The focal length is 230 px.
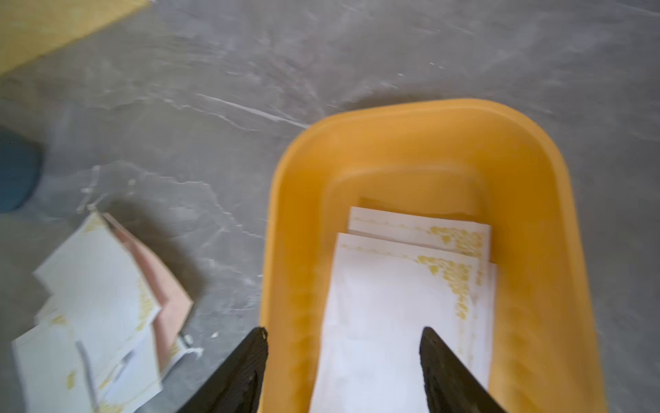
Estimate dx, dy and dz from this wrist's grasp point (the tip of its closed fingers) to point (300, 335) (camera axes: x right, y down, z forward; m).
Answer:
(-0.028, 0.037, 0.076)

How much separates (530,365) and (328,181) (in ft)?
0.579

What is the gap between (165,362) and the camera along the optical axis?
0.220 m

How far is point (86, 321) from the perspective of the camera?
10.05 inches

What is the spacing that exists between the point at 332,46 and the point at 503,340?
0.291 metres

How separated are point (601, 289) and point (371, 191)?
0.558 ft

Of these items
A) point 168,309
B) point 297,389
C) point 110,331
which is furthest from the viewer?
point 110,331

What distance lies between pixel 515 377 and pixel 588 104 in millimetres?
199

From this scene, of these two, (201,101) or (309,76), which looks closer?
(309,76)

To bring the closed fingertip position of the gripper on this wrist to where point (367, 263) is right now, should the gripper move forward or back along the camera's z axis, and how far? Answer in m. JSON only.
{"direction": "forward", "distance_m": 0.092}

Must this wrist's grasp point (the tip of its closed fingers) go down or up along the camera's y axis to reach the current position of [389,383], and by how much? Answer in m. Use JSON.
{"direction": "down", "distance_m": 0.067}

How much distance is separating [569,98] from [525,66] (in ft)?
0.139

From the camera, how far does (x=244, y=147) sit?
254 millimetres

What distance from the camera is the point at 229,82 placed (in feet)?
0.917

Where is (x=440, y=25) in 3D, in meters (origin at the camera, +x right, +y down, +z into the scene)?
(0.100, -0.166, 0.227)

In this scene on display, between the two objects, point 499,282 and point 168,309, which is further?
point 168,309

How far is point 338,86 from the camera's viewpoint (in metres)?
0.241

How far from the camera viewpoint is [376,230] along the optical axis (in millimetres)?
192

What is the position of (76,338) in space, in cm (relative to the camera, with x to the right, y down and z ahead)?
(-29.0, 13.4, 25.7)

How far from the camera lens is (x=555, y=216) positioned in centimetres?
12.4

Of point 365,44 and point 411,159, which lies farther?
point 365,44

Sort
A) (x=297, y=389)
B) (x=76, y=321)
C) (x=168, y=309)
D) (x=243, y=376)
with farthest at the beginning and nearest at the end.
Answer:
1. (x=76, y=321)
2. (x=168, y=309)
3. (x=297, y=389)
4. (x=243, y=376)

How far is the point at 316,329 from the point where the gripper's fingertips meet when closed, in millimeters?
100

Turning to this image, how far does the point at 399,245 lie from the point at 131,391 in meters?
0.288

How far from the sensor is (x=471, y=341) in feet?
0.526

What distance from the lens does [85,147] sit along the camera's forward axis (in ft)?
1.047

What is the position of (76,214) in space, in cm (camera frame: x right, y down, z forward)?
(-33.7, 0.8, 29.8)
